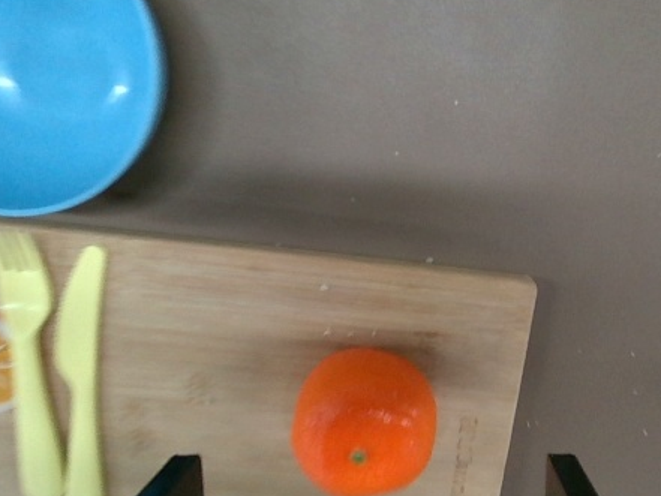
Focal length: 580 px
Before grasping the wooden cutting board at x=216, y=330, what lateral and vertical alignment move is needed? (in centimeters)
9.7 to the left / 0.4 up

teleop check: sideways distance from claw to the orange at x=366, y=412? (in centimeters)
1.1 to the left

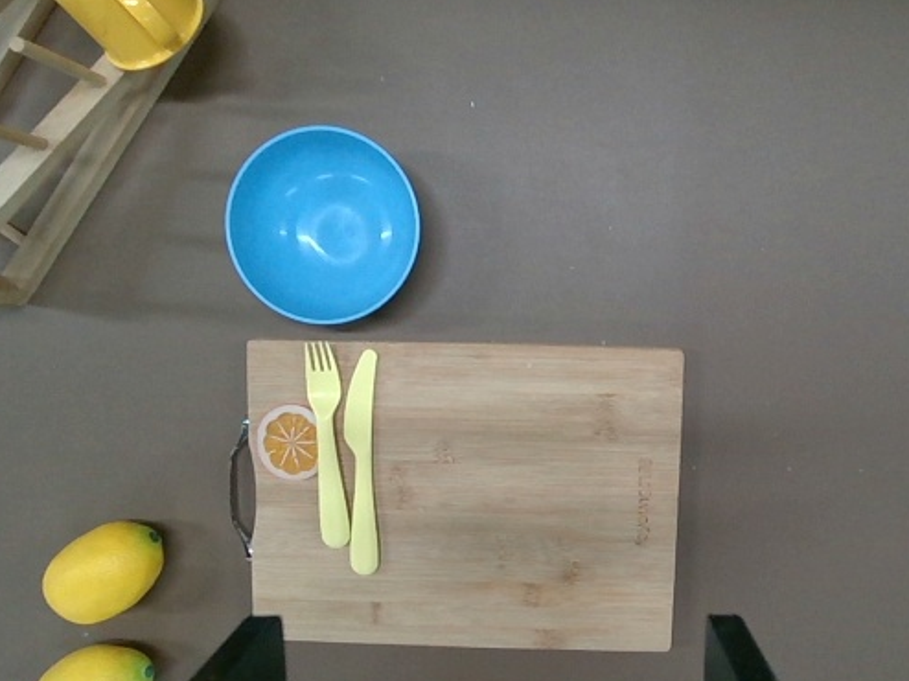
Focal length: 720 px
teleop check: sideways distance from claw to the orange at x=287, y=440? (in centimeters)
18.4 to the left

